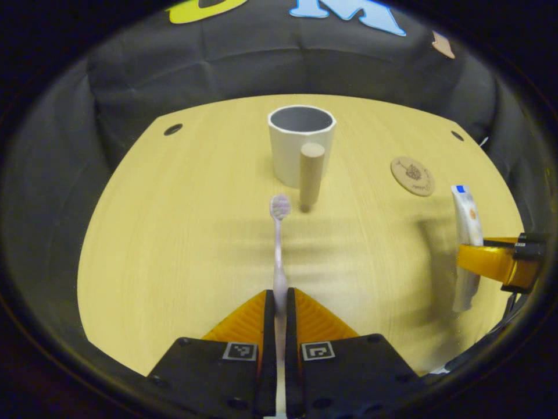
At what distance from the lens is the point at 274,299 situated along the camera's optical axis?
12.5 cm

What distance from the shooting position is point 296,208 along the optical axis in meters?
0.23

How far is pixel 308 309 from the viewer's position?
10.8 cm

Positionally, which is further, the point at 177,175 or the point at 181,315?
the point at 177,175

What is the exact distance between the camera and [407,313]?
0.14 m

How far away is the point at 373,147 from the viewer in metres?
0.30

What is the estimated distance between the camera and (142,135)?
1.376 feet

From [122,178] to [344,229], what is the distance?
457mm

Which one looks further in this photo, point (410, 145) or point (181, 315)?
point (410, 145)

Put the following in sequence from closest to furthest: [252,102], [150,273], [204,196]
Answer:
1. [150,273]
2. [204,196]
3. [252,102]

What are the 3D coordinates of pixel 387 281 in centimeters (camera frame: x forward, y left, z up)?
(17.2, -12.6, -9.3)

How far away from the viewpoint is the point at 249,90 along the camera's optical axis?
0.53 meters

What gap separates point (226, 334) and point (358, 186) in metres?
0.25

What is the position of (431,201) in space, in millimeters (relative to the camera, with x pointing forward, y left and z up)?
(231, -253, 18)

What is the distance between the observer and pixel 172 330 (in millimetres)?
146

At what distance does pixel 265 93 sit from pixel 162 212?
0.57m

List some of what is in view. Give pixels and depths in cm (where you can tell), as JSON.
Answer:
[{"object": "cup", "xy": [301, 143]}, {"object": "coaster", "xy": [412, 175], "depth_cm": 25.8}, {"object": "table", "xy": [163, 244], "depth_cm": 21.1}, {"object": "toothbrush", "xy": [278, 244]}]

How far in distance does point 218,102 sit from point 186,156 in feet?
1.00
